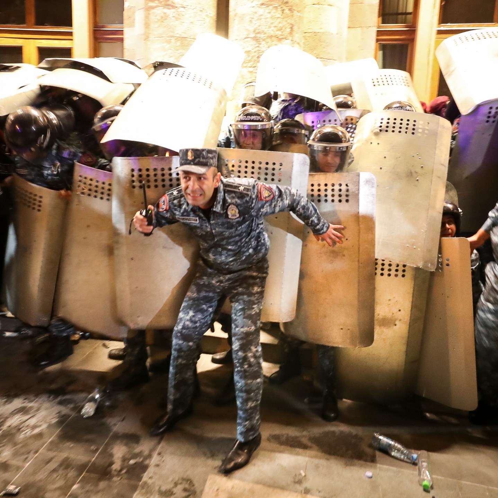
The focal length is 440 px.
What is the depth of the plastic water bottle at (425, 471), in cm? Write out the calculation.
Endpoints: (421, 450), (427, 492)
Physical size ≈ 26.9 cm
Apparent size = √((427 - 421)² + (492 - 450)²) = 42 px
Depth = focal length · physical size / apparent size = 440 · 26.9 / 42 = 281.8 cm
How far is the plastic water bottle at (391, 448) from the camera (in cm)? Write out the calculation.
Endpoints: (372, 438), (417, 460)
Physical size ≈ 33.4 cm
Apparent size = √((417 - 372)² + (460 - 438)²) = 50 px
Depth = focal length · physical size / apparent size = 440 · 33.4 / 50 = 293.9 cm
